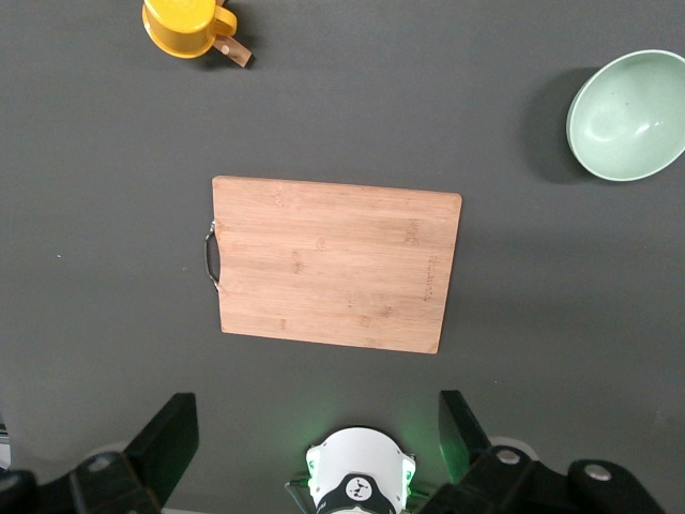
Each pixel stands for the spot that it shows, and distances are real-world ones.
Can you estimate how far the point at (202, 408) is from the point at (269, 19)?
60.1 cm

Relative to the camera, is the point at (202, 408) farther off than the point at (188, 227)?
Yes

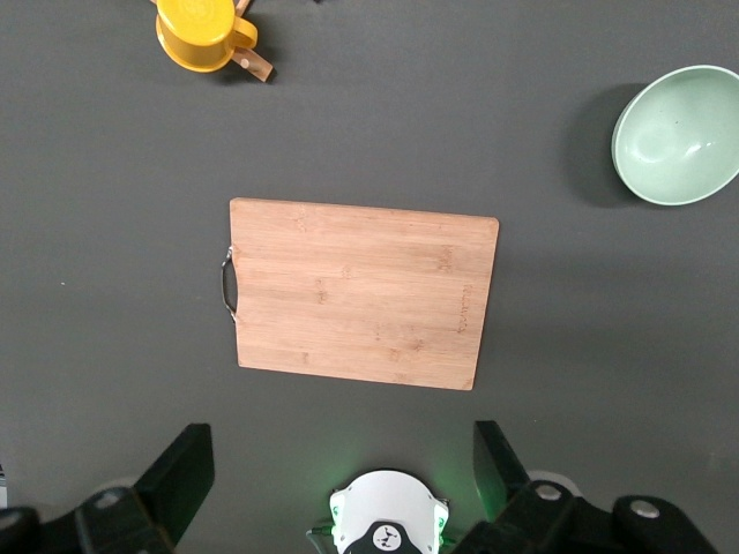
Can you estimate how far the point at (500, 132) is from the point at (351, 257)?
22.9 cm

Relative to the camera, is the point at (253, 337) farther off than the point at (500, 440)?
Yes

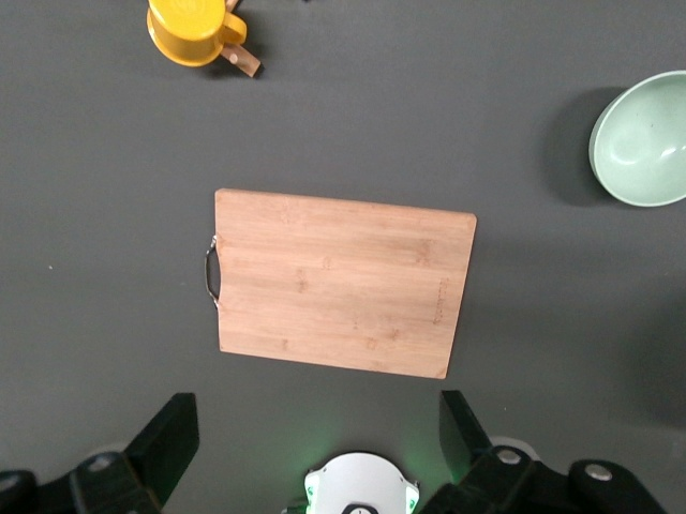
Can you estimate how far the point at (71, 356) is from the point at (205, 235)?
31.6 cm

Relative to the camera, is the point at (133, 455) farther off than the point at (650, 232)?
No

